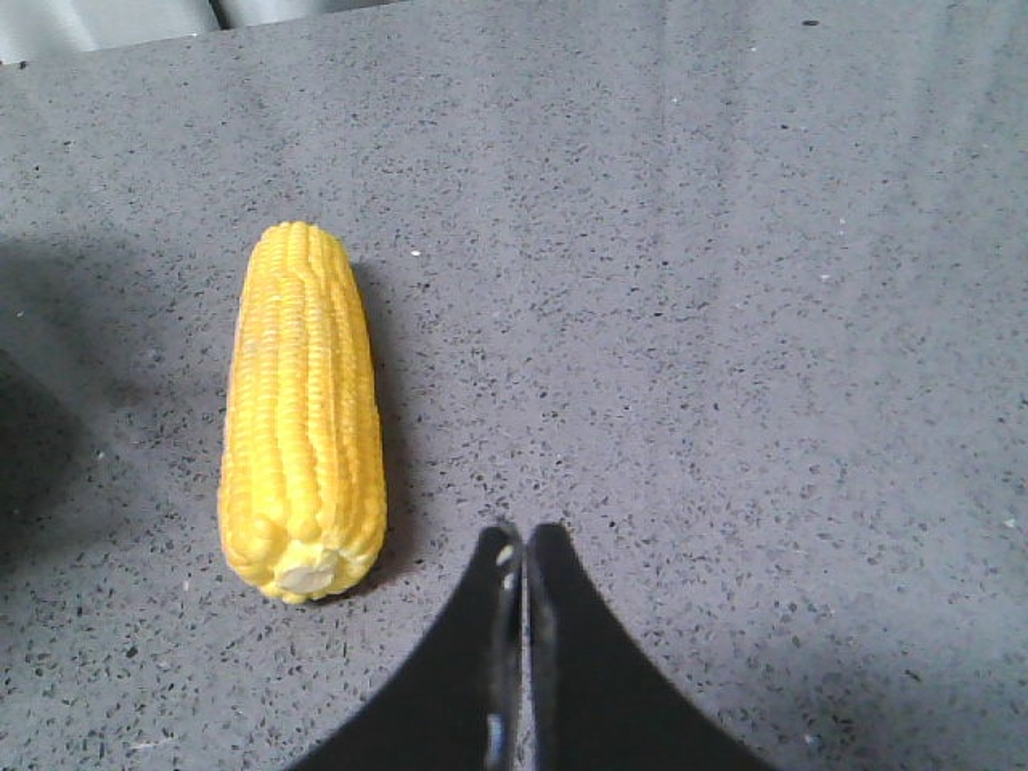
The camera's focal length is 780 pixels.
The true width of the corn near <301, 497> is 5 centimetres.
